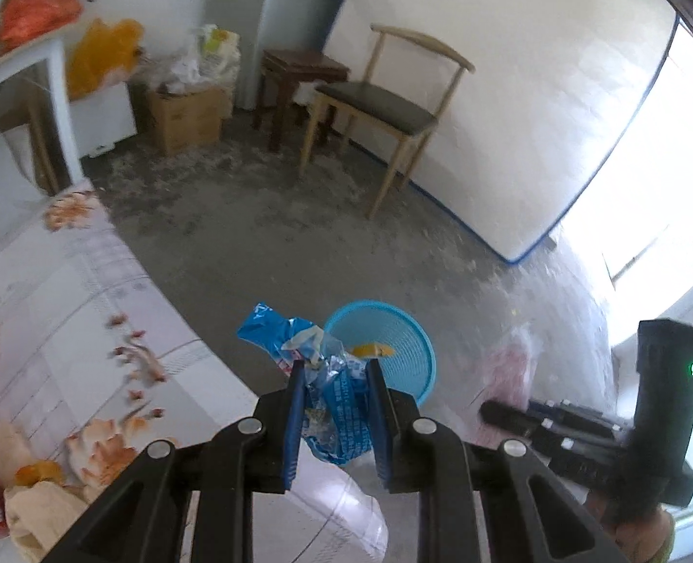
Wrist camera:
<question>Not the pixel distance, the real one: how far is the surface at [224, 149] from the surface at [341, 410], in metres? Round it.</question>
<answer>about 1.38 metres</answer>
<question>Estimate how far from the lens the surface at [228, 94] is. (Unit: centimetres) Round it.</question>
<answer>about 124 centimetres</answer>
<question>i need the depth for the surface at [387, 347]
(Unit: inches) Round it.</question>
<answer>about 27 inches</answer>
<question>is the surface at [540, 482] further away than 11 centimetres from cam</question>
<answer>no</answer>
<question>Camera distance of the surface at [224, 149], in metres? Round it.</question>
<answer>about 1.19 metres</answer>
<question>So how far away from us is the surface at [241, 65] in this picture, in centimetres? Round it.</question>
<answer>about 121 centimetres</answer>
